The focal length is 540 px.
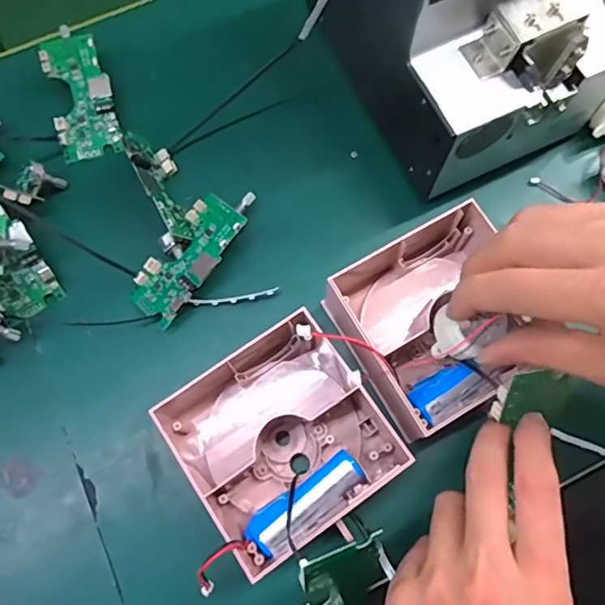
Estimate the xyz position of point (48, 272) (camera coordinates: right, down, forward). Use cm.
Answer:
(-16.3, -2.0, 34.4)

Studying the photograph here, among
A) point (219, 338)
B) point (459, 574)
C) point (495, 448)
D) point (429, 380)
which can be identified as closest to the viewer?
point (459, 574)

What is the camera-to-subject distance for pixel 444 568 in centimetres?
23.5

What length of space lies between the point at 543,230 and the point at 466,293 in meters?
0.044

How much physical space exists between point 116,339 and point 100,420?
0.165 ft

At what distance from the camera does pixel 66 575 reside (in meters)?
0.301

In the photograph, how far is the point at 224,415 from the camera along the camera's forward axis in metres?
0.316

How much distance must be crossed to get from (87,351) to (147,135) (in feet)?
0.508

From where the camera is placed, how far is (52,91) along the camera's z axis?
37.3 cm

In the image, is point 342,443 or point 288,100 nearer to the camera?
point 342,443

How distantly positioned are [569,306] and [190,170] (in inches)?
10.13

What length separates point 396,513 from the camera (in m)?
0.318

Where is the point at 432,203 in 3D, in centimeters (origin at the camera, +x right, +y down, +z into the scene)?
(8.9, -6.8, 36.5)

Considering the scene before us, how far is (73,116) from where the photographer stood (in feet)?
1.220

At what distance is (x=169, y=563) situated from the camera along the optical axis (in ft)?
1.002

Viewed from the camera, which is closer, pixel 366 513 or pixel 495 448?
pixel 495 448

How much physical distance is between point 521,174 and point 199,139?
8.80 inches

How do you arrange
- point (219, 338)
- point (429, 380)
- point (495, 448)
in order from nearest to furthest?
1. point (495, 448)
2. point (429, 380)
3. point (219, 338)

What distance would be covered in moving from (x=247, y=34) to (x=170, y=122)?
9.7 centimetres

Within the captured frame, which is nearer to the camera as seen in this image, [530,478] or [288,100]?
[530,478]

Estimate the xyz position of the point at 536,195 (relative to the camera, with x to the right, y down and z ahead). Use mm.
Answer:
(160, -73, 366)

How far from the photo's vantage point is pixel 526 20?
278 mm

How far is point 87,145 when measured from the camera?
1.223 ft
